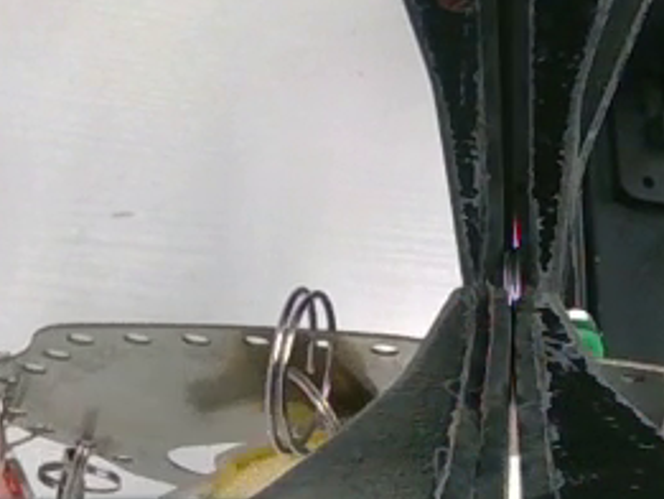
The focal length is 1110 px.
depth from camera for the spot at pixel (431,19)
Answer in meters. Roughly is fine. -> approximately 0.14m
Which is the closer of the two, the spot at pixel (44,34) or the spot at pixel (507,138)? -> the spot at pixel (507,138)
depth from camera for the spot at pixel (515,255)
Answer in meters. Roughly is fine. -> approximately 0.16m
